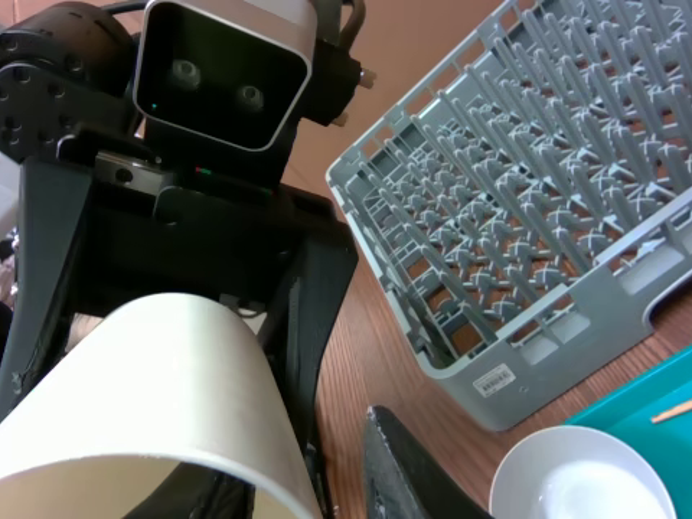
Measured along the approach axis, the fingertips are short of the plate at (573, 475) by 19.3 centimeters.
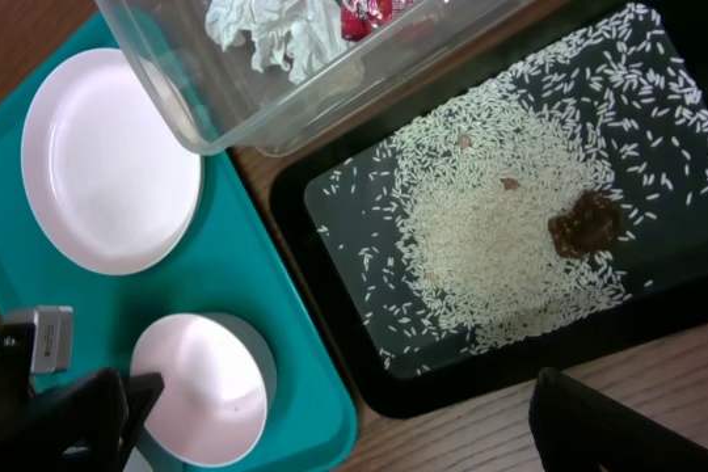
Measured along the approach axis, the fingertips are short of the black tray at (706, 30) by 19.3 centimeters.
